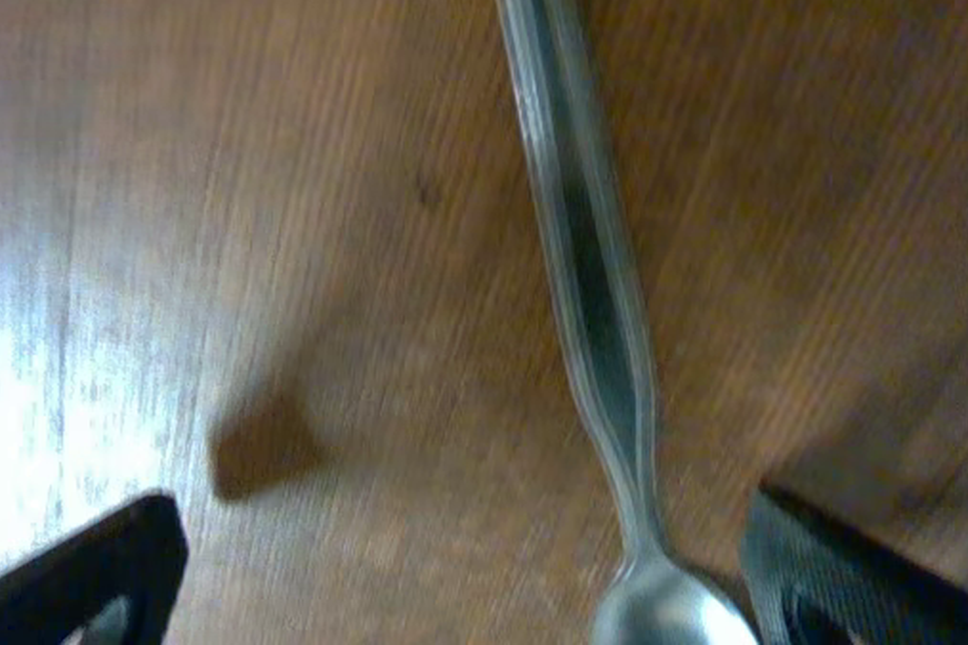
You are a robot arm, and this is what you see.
(1) depth of the spoon
Options: 177 mm | 104 mm
Solution: 104 mm
(2) The gripper should point straight at the spoon. How far must it move in each in-plane direction?
Options: 34 mm left and 19 mm down | 34 mm right and 19 mm down
Solution: 34 mm right and 19 mm down
